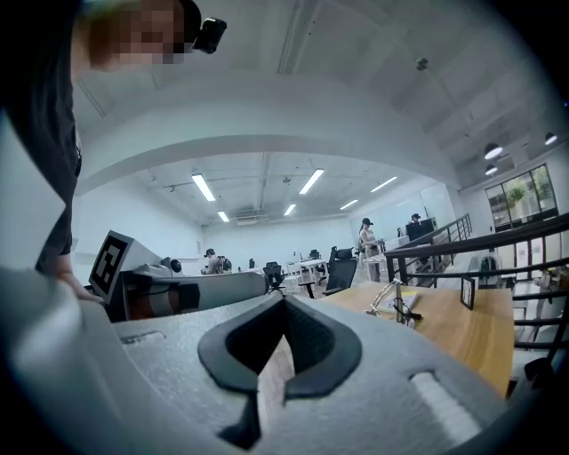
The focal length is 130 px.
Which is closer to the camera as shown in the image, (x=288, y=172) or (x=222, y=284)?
(x=222, y=284)

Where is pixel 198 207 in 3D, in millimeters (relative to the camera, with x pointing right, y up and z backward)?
(-3133, 712, -4316)

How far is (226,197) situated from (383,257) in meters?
4.551

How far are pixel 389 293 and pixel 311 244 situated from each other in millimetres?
5059

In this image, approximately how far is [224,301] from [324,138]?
1374mm

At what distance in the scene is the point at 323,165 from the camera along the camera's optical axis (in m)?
3.793

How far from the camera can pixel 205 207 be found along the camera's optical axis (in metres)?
4.434

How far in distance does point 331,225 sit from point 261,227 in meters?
3.112

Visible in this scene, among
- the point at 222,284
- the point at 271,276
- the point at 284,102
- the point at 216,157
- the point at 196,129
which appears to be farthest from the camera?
the point at 271,276

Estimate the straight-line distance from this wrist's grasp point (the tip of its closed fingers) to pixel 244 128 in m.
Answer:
1.215

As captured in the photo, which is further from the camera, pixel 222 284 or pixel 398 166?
pixel 398 166

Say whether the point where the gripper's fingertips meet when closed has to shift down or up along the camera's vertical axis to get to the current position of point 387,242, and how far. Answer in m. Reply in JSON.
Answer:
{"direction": "down", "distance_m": 0.215}

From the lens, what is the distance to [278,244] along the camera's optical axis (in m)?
5.666

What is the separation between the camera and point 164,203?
296.1 centimetres

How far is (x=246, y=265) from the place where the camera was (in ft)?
17.888

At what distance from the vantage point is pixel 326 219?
5.976 meters

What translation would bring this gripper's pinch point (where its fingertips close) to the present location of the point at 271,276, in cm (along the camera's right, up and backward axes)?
(-38.6, -130.3, -343.4)

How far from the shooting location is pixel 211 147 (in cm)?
93.1

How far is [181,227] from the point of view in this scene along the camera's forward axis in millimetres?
3827

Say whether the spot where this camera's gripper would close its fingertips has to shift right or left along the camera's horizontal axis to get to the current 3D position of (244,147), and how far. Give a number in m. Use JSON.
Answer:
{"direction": "left", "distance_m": 0.355}

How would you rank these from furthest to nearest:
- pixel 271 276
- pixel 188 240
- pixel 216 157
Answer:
pixel 188 240 → pixel 271 276 → pixel 216 157

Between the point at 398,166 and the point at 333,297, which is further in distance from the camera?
the point at 398,166

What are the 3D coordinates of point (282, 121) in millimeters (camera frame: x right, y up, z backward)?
(-33, 933, -1003)

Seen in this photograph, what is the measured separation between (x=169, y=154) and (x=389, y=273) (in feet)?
7.541

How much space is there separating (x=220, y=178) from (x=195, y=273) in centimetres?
372.1

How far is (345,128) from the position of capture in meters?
1.182

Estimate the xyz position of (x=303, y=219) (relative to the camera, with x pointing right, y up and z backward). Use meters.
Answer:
(0.774, 0.323, -5.855)
